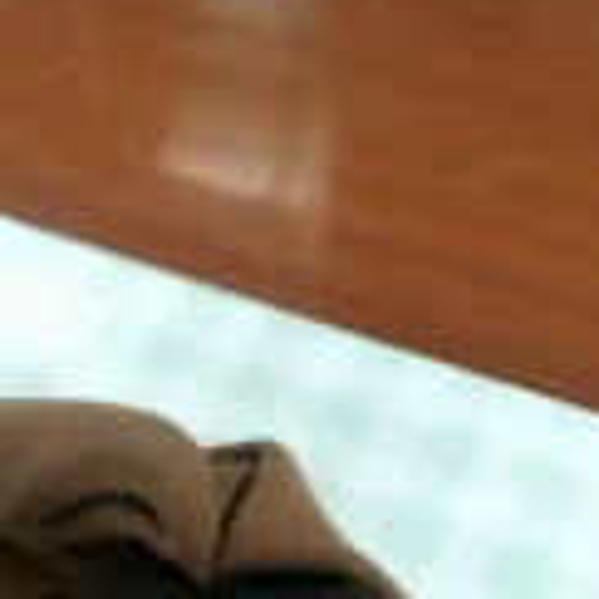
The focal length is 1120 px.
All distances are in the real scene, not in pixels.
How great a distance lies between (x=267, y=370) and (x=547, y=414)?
21.5 cm

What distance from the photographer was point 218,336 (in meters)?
0.913

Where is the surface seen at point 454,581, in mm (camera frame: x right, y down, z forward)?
(105, 194, 781)

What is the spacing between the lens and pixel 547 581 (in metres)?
0.784

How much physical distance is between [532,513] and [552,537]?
22mm

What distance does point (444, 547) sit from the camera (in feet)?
2.616

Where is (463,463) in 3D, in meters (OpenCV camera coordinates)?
(0.120, 0.121, 0.840)

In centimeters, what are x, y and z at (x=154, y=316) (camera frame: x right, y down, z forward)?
(-12.0, 1.4, 92.5)

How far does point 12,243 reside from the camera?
38.24 inches

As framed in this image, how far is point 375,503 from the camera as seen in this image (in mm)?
816

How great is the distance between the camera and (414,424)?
86.3 centimetres

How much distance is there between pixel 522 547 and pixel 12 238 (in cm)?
50.0

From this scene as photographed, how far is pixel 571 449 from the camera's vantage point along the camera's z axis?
0.852 m

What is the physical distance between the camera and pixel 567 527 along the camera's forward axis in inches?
31.86

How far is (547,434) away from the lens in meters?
0.859
